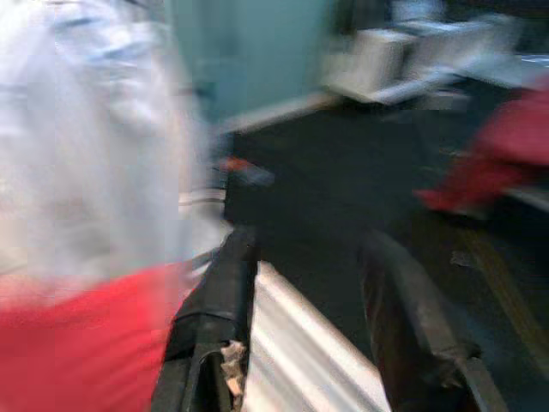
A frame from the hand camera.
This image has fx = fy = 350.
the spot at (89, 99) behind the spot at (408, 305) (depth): 0.351 m
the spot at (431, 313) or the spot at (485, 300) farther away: The spot at (485, 300)
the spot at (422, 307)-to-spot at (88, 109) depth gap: 0.355 m
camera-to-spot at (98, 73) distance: 0.420 m
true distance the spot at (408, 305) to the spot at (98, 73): 0.460 m
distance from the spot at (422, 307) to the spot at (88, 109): 0.457 m
